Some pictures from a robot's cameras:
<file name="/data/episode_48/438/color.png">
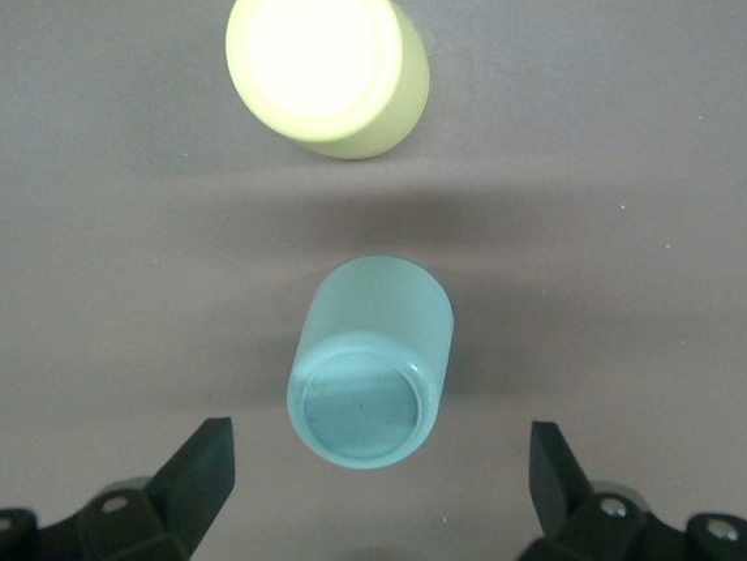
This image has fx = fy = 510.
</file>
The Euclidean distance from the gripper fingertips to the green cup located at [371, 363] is 2.6 cm.
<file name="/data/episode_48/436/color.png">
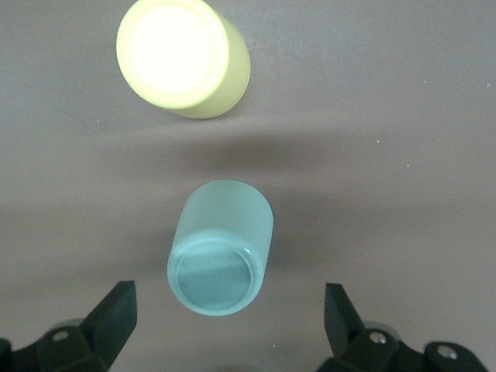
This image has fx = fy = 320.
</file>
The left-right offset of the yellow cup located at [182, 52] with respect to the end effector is 2.5 cm to the left.
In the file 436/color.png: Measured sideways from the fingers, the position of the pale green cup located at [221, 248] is 0.8 cm to the left.
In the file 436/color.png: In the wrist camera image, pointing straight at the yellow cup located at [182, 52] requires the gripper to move up.
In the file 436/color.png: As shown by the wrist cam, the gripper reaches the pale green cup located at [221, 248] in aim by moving up.
